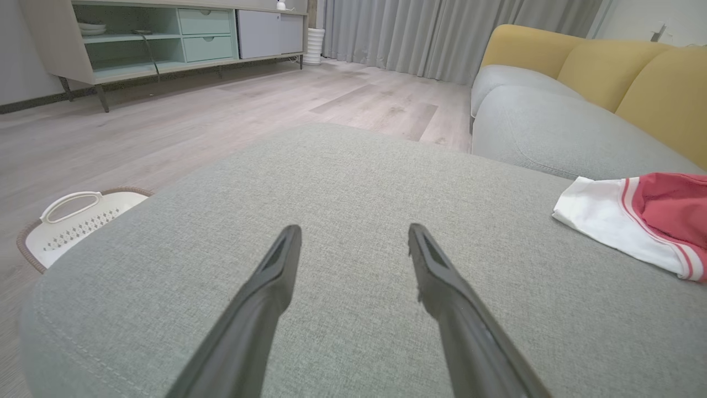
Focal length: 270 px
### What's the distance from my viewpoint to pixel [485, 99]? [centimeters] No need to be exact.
137 cm

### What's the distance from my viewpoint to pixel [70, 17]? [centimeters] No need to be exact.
104 cm

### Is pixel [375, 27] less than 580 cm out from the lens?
yes

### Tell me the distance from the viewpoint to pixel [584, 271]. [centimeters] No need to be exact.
23 cm

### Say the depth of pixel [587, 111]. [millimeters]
944 mm

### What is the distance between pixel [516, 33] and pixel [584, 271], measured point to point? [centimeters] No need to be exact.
281 cm

